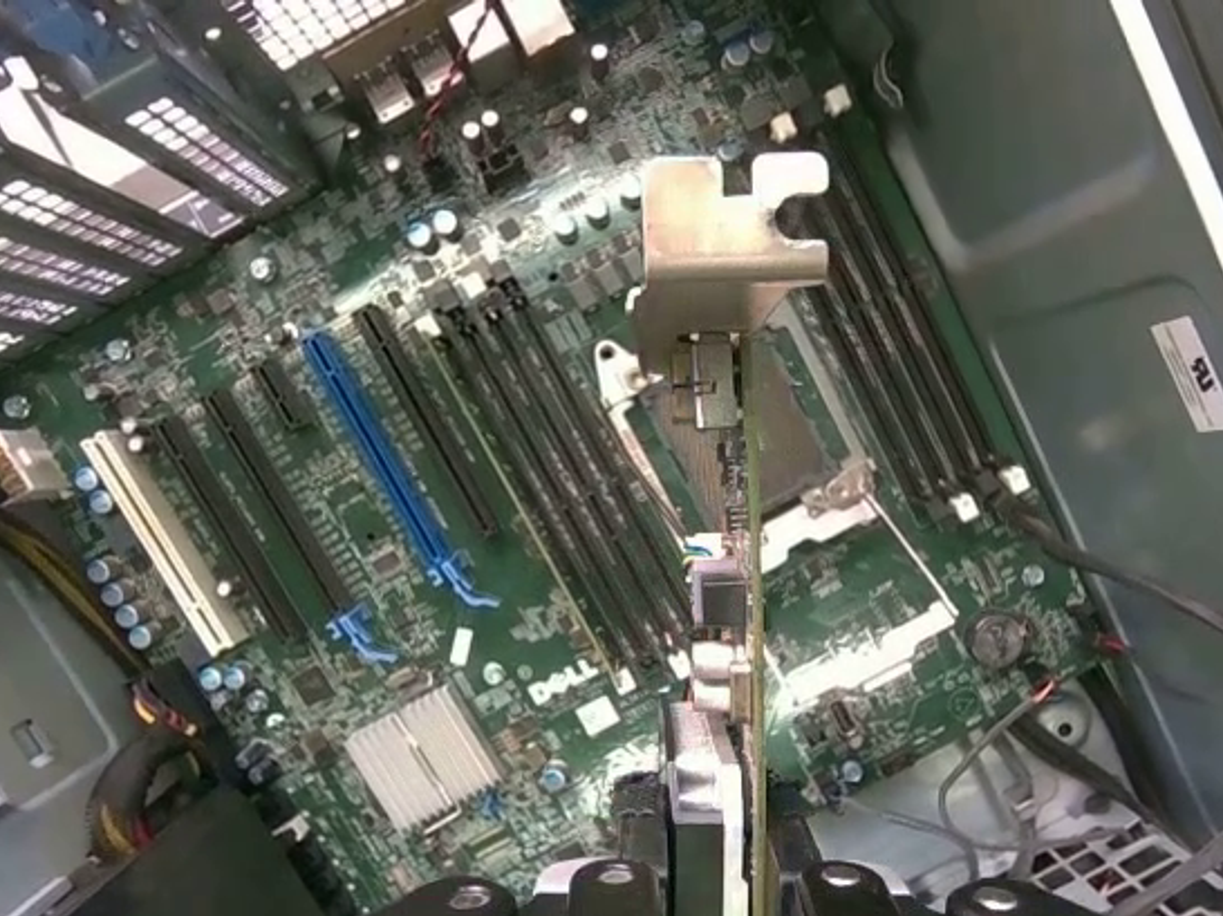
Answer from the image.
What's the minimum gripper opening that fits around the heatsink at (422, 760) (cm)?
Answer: About 4.5 cm, judging by the image.
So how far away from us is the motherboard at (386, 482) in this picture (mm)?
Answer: It's 310 mm away.
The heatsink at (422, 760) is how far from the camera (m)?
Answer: About 0.320 m.
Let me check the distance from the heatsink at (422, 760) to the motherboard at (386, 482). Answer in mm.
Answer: The distance is about 101 mm.
